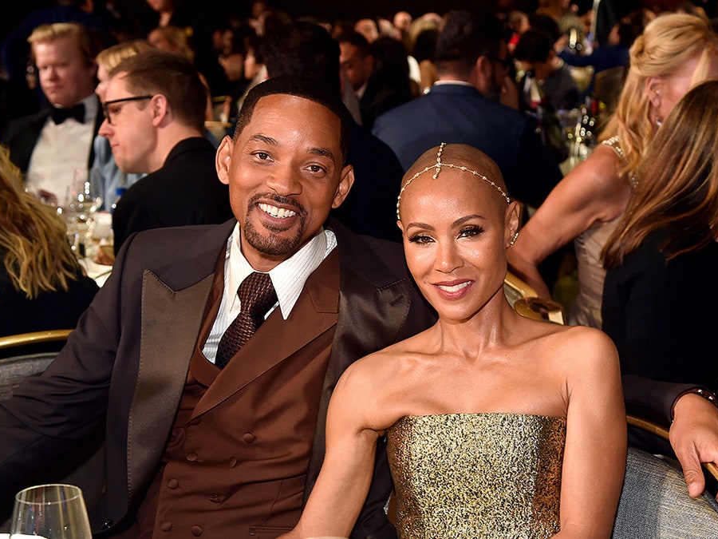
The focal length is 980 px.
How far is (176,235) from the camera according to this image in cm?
225

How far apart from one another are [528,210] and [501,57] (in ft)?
3.12

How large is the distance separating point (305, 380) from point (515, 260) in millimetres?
1545

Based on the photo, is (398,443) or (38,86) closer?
(398,443)

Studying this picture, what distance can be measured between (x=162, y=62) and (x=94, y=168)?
1055 mm

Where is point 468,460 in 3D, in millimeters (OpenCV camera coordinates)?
(199, 346, 1786)

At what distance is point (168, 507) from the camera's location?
2109 millimetres

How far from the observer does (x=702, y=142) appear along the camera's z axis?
2586 millimetres

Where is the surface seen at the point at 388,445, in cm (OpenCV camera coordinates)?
(6, 33, 187)

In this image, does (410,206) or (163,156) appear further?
(163,156)

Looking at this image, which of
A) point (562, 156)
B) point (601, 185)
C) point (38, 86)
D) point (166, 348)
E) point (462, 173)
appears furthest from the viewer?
point (38, 86)

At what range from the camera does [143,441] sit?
2076 millimetres

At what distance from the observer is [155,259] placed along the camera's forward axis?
2.18 metres

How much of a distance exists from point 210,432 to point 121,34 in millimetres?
8176

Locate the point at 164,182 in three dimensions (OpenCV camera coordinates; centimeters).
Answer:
(-70, -31, 352)

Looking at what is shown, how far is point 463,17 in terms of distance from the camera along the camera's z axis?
15.3 ft

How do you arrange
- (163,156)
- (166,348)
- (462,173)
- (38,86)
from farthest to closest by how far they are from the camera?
(38,86) > (163,156) > (166,348) > (462,173)

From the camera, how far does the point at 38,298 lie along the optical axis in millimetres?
2671

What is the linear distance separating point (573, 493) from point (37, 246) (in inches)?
65.8

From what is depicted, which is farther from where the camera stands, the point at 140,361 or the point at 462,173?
the point at 140,361

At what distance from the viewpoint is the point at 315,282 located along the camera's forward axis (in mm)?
2161

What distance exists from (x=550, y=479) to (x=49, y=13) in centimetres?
818

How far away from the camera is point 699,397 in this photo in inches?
71.1
